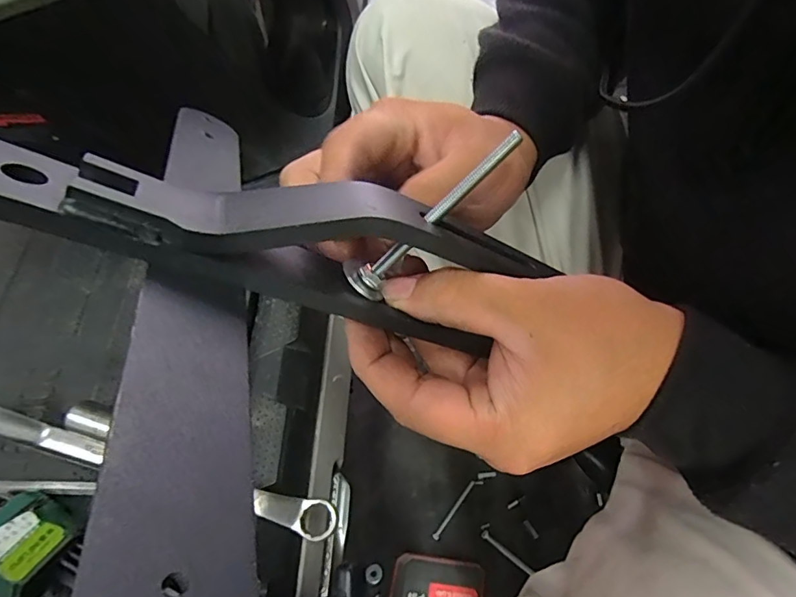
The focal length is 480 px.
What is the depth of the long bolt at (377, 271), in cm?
19.1
